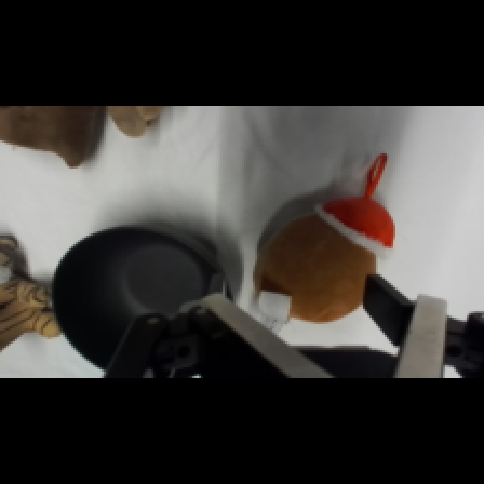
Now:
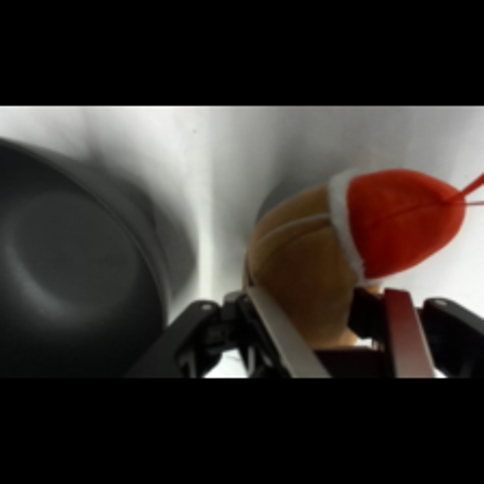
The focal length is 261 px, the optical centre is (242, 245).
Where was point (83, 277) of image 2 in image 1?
[165, 295]
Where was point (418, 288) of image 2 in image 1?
hidden
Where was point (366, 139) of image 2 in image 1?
hidden
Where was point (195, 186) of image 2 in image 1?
[242, 242]
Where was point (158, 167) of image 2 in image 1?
[221, 231]
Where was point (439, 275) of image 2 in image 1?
hidden
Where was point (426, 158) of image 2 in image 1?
hidden
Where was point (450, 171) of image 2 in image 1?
hidden
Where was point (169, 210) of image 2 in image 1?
[225, 255]
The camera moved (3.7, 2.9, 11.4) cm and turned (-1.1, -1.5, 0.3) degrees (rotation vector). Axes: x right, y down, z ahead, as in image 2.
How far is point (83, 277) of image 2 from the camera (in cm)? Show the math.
In image 1: (165, 295)
Lens distortion: small
Without the rotation = (165, 295) rotated by (1.1, 1.5, -0.3) degrees = (173, 290)
Disparity in x = 173 − 83 = 90 px
Pixels from centre = 173 − 242 = -69 px
Depth = (focal length × move right − pixels from centre × move ahead) ÷ disparity = (261 × 3.7 − (-69) × 11.4) ÷ 90 = (965.7 − (-786.6)) ÷ 90 = 1752.3 ÷ 90 = 19.5 cm
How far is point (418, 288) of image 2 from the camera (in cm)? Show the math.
In image 1: hidden, so can't triangulate
Depth by eye ≈ 18.0 cm
